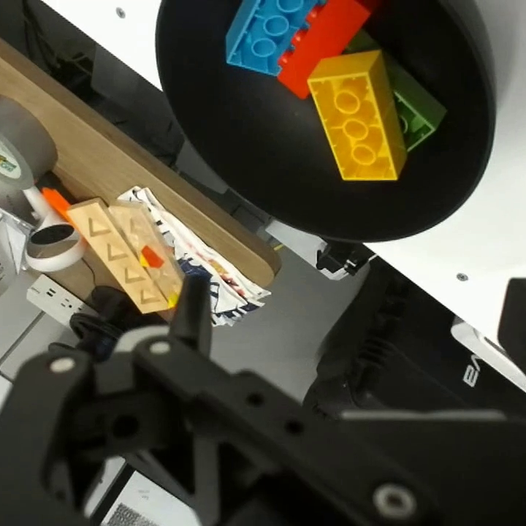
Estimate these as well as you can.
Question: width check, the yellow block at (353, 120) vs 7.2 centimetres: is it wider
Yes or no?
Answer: No

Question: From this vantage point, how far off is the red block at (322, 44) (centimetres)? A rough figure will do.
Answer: Roughly 26 centimetres from the viewpoint.

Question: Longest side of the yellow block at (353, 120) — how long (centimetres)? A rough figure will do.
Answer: Looks like 7 centimetres.

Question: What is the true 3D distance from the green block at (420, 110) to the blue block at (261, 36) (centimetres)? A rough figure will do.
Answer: Straight line: 9 centimetres.

